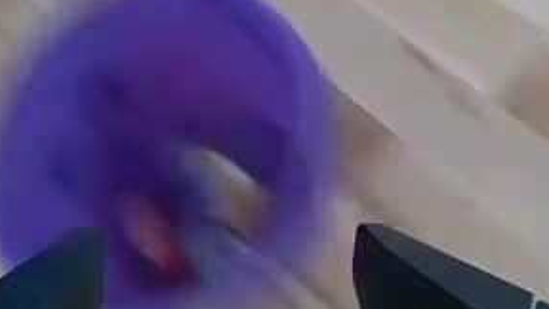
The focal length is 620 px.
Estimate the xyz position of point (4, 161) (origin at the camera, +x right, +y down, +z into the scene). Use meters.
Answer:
(-0.120, 0.003, 0.262)

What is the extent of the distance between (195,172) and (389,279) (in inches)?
10.19

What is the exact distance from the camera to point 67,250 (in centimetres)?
8.9

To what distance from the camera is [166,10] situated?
275mm

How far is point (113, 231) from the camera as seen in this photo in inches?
13.02

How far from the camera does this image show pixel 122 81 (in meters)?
0.312

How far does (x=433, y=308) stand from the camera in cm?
8.4

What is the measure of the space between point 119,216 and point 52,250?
0.253 meters

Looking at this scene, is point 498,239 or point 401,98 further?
point 401,98

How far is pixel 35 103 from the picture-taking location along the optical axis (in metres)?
0.276

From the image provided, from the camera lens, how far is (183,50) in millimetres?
303

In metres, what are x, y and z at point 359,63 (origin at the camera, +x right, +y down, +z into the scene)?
(0.045, -0.049, 0.349)

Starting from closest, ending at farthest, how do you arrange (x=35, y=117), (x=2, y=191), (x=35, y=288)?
(x=35, y=288), (x=2, y=191), (x=35, y=117)

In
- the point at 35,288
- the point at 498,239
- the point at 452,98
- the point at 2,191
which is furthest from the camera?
the point at 452,98

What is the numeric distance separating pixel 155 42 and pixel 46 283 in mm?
232

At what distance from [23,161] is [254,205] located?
119 millimetres

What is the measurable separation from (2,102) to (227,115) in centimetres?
12.9

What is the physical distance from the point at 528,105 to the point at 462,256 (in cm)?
8.1

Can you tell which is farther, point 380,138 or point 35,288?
point 380,138

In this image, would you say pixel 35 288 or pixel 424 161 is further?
pixel 424 161

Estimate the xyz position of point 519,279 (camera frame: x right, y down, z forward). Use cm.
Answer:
(10.7, 5.6, 29.6)

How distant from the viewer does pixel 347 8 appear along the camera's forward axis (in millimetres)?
362

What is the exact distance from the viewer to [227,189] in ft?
1.104
